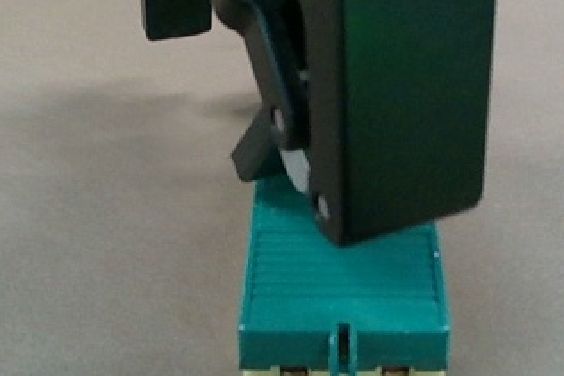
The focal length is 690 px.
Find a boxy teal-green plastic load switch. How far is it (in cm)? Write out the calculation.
Position in the image: (341, 325)
Opposite edges: (246, 290), (445, 295)
Size in the image = √((445 − 246)² + (295 − 290)²) = 199 px
Physical size ≈ 4.2 cm
Depth = focal length × physical size ÷ size in the image = 690 × 4.2 ÷ 199 = 14.6 cm
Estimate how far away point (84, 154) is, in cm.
22.5
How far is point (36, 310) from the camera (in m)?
0.177
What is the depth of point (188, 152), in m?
0.226
